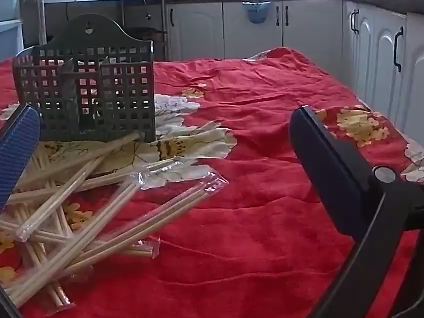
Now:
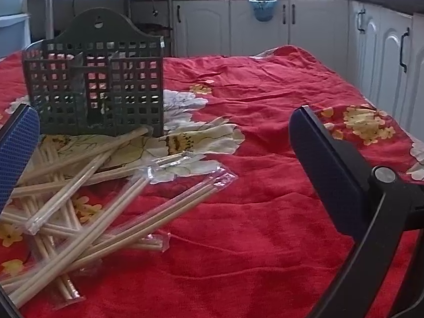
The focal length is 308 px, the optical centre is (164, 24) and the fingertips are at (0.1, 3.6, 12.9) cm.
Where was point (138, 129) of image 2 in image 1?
[130, 134]
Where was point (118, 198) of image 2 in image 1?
[109, 204]
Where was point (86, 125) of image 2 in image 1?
[78, 132]
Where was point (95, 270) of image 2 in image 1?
[86, 277]
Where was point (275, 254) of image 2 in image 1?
[267, 260]
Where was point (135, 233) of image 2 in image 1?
[127, 239]
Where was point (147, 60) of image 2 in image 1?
[138, 65]
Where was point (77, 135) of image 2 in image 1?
[69, 142]
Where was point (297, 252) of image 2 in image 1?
[289, 257]
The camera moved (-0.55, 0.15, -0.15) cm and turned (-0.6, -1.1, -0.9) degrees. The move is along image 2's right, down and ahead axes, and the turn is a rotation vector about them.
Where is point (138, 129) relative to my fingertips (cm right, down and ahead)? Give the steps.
Match in image 1: (130, 134)
Lens distortion: small
With the camera's turn undone = (130, 134) rotated by (0.6, 1.1, 0.9) degrees = (134, 130)
Disparity in x = 134 - 138 = -4 px, too small to triangulate
Depth: about 34.5 cm
Right of the camera: about -3.0 cm
Down from the camera: about 12.3 cm
From the fingertips = (right, down, depth) - fingertips = (-3.0, 12.3, 34.5) - (0.1, 3.6, 12.9) = (-3.1, 8.7, 21.6) cm
Would the fingertips close on that exact spot? no
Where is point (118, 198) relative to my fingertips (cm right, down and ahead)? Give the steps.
Match in image 1: (109, 204)
Lens distortion: too large to triangulate
Depth: about 21.3 cm
Right of the camera: about -3.7 cm
Down from the camera: about 13.8 cm
From the fingertips = (right, down, depth) - fingertips = (-3.7, 13.8, 21.3) - (0.1, 3.6, 12.9) = (-3.8, 10.2, 8.4) cm
Would the fingertips close on that exact spot? no
